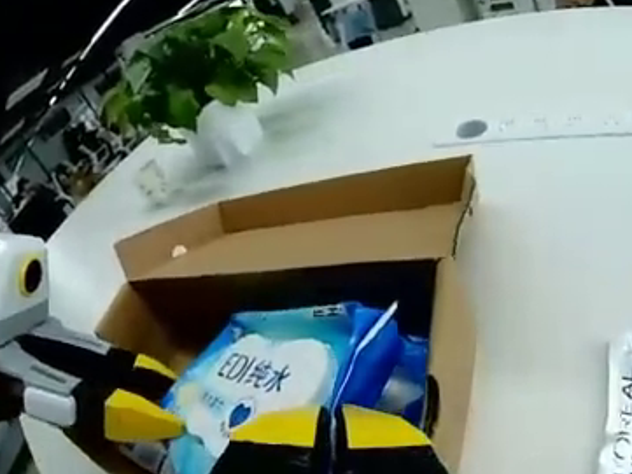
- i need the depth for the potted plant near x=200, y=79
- That's 0.550 metres.
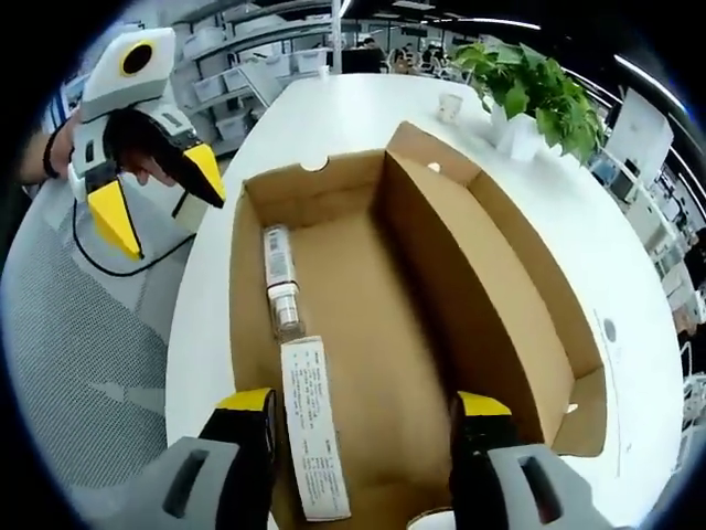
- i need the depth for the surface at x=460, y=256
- That's 0.148 metres.
